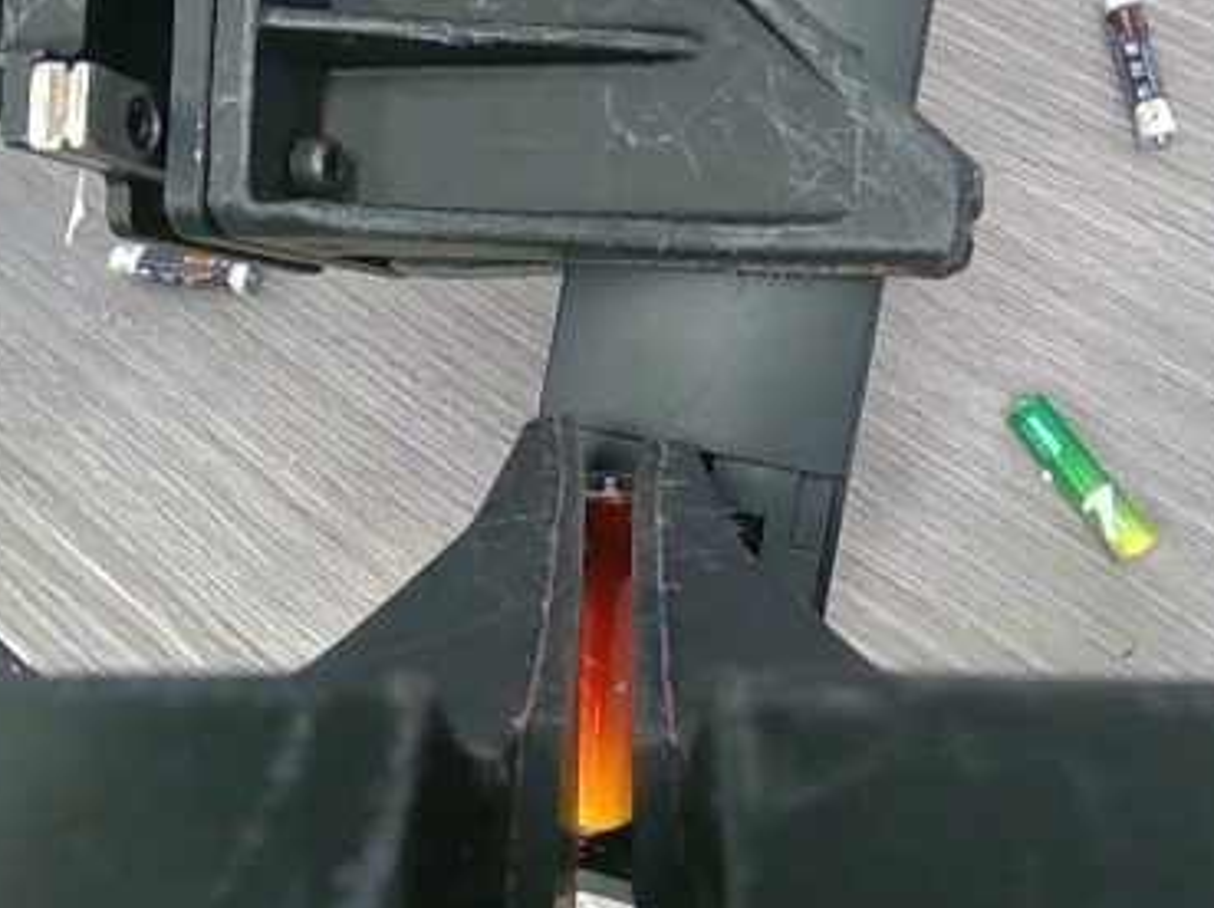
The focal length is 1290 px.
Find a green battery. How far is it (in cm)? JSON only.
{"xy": [1074, 468], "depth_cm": 29.4}
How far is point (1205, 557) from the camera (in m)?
0.293
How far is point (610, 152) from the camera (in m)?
0.146
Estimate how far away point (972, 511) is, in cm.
30.4
